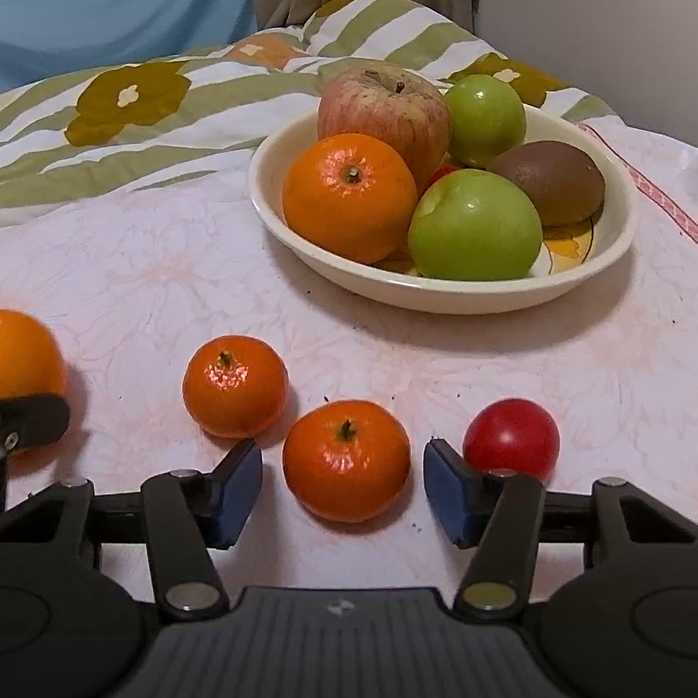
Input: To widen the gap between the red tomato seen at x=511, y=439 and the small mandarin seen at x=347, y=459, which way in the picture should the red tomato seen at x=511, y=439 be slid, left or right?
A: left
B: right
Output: B
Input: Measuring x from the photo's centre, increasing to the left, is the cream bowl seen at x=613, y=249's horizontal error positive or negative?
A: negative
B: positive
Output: A
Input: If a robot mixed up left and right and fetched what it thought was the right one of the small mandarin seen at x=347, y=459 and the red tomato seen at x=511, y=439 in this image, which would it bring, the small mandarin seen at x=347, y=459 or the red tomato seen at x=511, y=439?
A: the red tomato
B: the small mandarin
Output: B
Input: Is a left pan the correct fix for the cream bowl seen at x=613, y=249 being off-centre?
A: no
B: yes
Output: A
